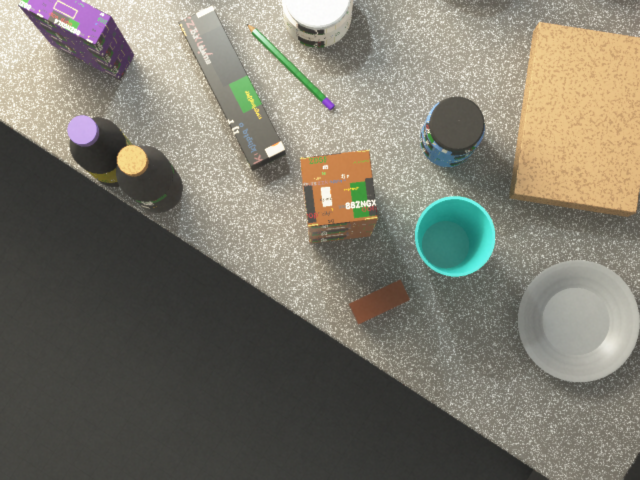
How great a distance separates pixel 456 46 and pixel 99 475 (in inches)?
42.17

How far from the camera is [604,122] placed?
157.7cm

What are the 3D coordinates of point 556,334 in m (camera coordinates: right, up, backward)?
(0.281, -0.112, -1.597)

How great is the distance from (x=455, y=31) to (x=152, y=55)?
36.8 cm

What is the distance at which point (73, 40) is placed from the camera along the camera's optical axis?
4.890 feet

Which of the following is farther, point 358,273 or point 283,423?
point 283,423

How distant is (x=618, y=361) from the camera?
157.9cm

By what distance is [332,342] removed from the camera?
2322 mm

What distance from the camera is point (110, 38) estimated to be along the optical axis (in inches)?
58.47

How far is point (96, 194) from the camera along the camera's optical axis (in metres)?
2.34

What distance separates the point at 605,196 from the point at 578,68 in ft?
0.51

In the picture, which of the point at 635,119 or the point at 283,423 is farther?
the point at 283,423

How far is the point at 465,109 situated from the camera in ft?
4.94

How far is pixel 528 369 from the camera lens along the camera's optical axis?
1.60 metres

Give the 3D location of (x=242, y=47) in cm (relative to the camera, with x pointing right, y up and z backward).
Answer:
(-9.4, 23.3, -163.0)

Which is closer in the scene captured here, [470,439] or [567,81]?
[567,81]

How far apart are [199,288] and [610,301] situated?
0.92 meters
